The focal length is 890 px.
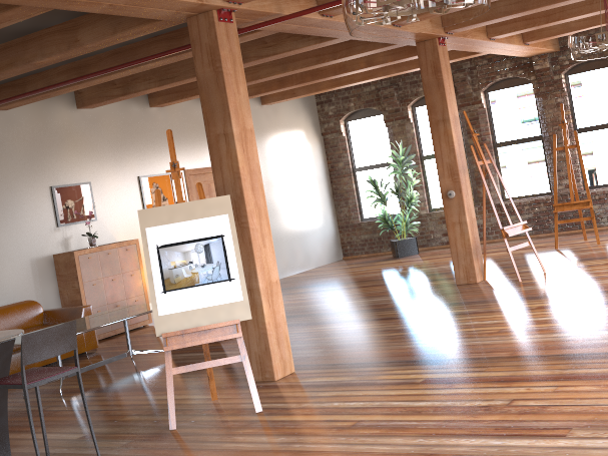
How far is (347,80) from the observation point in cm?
1494

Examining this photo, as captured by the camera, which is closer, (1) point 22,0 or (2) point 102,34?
(1) point 22,0

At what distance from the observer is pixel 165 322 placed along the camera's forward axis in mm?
6459

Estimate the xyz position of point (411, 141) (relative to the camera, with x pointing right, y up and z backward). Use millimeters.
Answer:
(2016, 1621, -16580)

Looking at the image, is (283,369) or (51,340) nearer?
(51,340)

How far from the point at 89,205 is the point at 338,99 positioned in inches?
256

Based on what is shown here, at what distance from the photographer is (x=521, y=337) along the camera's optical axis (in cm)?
737

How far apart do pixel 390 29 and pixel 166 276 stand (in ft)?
8.33

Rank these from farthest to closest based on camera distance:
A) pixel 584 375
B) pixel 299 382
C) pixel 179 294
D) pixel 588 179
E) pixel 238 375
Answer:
pixel 588 179 → pixel 238 375 → pixel 299 382 → pixel 179 294 → pixel 584 375

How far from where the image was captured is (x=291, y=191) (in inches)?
648

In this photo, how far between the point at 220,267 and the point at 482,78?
33.5 feet

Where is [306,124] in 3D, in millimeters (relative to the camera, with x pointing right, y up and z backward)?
(40, 2000, -17117)

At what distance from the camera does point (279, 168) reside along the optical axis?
1622 centimetres

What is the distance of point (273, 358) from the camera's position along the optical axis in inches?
289

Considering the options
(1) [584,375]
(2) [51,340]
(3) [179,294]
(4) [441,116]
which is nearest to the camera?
(2) [51,340]

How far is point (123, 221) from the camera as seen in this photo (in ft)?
42.1

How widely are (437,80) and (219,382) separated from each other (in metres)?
5.10

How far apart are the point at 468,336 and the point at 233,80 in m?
3.00

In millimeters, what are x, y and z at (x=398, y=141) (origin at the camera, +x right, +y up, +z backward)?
(1783, 1632, -16701)

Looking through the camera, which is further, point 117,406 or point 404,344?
point 404,344

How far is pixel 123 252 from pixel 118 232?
0.61 metres

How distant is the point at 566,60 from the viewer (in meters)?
14.7

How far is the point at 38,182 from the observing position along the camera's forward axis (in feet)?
38.2
